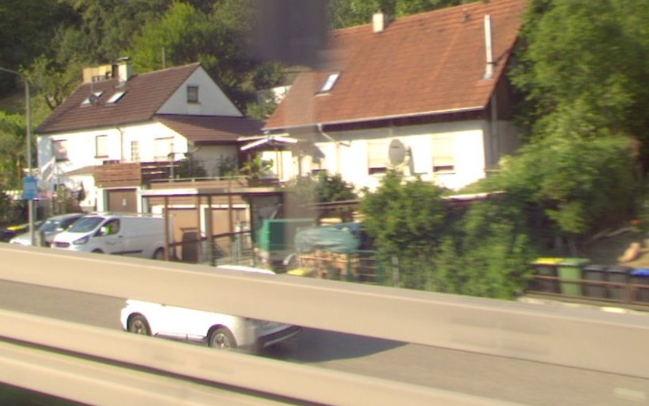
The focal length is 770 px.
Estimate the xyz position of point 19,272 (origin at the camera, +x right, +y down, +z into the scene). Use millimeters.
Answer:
(-11424, 2470, 28901)

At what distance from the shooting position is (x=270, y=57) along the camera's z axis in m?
3.13

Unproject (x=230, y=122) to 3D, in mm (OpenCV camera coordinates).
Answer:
(-5292, -4343, 42721)

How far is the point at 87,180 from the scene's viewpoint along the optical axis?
4286 cm

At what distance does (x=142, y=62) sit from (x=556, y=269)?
40.9 m

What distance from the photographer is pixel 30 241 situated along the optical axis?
3186 centimetres

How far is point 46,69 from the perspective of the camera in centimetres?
6721

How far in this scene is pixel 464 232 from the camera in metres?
19.1

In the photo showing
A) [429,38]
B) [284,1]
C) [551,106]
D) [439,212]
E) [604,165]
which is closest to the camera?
[284,1]

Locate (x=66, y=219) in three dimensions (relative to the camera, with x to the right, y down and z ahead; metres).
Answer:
(-11.23, 0.66, 33.47)

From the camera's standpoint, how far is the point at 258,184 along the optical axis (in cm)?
3157

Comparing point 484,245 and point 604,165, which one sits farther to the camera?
point 604,165

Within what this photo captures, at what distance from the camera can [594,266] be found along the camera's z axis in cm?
1724

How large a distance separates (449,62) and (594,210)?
10.2m

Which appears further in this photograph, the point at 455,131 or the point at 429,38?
the point at 429,38

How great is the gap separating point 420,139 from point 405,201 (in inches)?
397

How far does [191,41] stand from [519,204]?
122ft

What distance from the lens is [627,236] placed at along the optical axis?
72.5 ft

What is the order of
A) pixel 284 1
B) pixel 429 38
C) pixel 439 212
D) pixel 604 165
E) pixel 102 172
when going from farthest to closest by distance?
pixel 102 172, pixel 429 38, pixel 604 165, pixel 439 212, pixel 284 1

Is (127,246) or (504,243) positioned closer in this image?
(504,243)

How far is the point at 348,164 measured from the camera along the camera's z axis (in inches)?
1222

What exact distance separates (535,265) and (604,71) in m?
8.95

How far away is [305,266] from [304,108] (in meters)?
19.7
